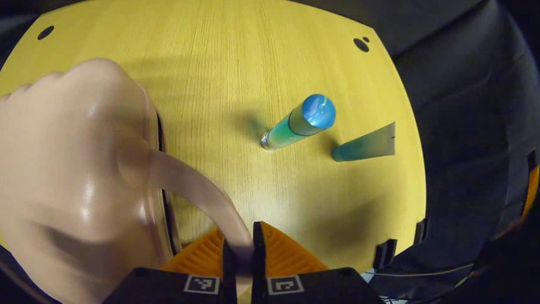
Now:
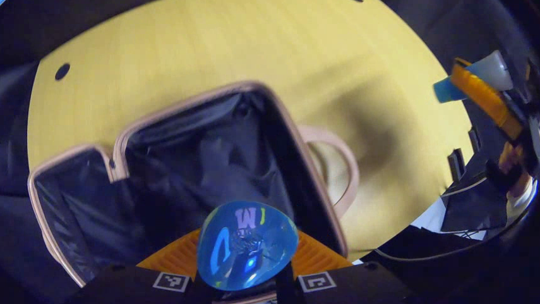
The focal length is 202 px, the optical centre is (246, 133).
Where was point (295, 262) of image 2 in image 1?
on the gripper
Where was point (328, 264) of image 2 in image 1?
on the gripper
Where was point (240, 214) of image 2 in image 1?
moved
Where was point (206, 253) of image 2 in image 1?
on the gripper
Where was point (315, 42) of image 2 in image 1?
[278, 78]
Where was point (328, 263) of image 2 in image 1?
on the gripper
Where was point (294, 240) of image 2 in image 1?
on the gripper
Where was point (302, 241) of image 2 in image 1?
on the gripper
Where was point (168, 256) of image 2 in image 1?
on the gripper
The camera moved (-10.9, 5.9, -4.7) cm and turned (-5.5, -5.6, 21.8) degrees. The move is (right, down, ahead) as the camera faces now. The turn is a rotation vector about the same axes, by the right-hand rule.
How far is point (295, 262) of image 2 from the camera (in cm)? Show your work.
In image 1: it moves with the camera, so can't triangulate
Estimated depth: about 8.0 cm
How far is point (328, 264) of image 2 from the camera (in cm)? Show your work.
In image 1: it moves with the camera, so can't triangulate
Estimated depth: about 7.5 cm
